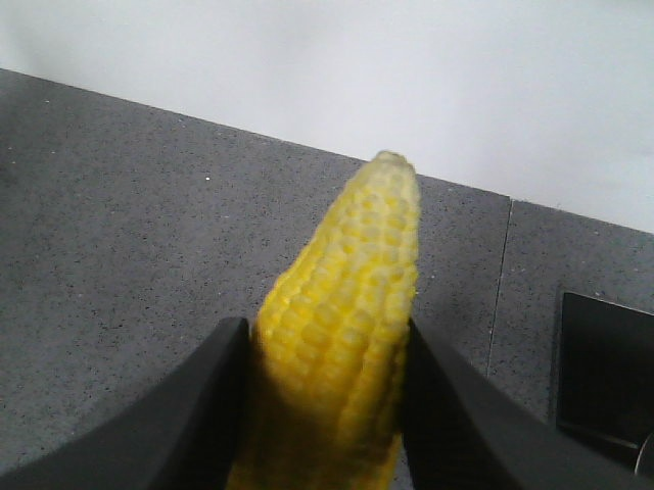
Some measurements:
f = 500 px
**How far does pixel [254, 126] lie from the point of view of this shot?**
613mm

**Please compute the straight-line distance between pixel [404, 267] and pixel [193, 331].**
392mm

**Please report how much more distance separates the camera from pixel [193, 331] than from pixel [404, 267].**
358mm

